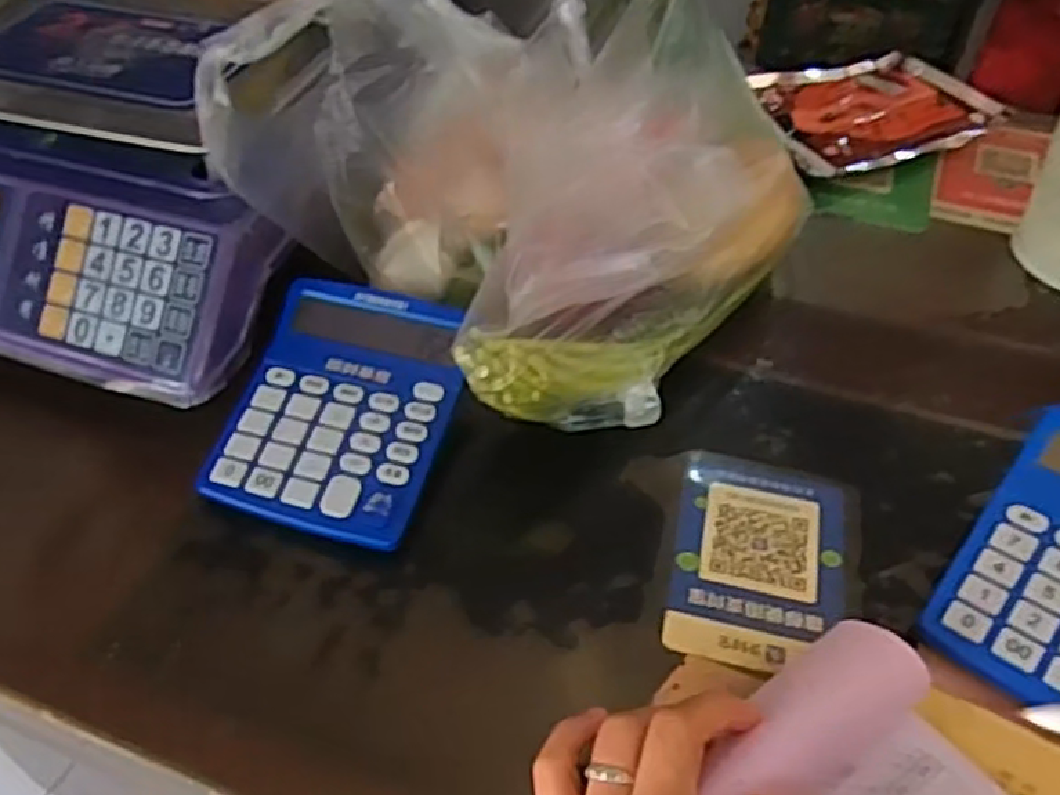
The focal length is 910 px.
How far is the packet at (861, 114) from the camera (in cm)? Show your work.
Edges: (783, 135), (999, 102)
Physical size ≈ 16.8 cm
Size in pixels = √((999 - 783)² + (135 - 102)²) = 219 px
Depth = focal length · physical size / size in pixels = 910 · 16.8 / 219 = 69.8 cm
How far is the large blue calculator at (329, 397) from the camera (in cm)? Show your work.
Edges: (392, 293), (295, 530)
Physical size ≈ 14.0 cm
Size in pixels = √((392 - 295)² + (530 - 293)²) = 256 px
Depth = focal length · physical size / size in pixels = 910 · 14.0 / 256 = 49.8 cm
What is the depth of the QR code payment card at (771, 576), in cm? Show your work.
Edges: (759, 464), (760, 673)
Physical size ≈ 10.5 cm
Size in pixels = √((760 - 759)² + (673 - 464)²) = 209 px
Depth = focal length · physical size / size in pixels = 910 · 10.5 / 209 = 45.7 cm
